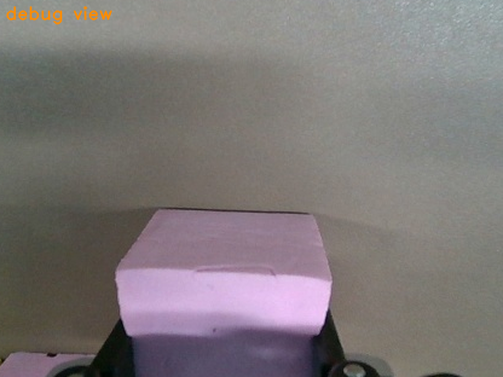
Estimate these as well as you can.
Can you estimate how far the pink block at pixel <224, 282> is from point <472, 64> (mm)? 122 millimeters
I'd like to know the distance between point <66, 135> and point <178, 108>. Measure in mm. 46 millimeters
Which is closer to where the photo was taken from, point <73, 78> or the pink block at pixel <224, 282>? the pink block at pixel <224, 282>
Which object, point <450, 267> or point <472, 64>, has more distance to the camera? point <450, 267>
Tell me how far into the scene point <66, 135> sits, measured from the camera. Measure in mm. 183 millimeters
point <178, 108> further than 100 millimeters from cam yep
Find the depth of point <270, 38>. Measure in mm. 170 millimeters
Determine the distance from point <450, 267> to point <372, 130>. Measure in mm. 69 millimeters
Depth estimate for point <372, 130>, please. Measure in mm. 179 millimeters
